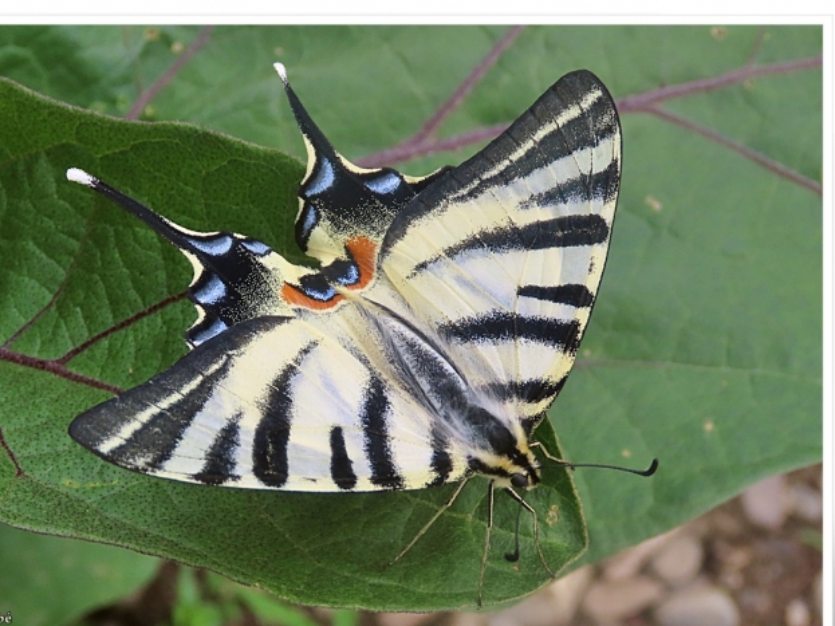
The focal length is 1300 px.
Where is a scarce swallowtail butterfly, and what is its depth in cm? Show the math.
Pixel: (385, 318)
Edge pixels: (115, 463), (618, 189)
Apparent size = √((618 - 115)² + (463 - 189)²) = 573 px
Real size ≈ 6.3 cm
Depth = focal length × real size / apparent size = 1300 × 6.3 / 573 = 14.3 cm
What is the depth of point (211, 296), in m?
0.137
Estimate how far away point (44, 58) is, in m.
0.165
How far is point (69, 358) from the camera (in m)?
0.138
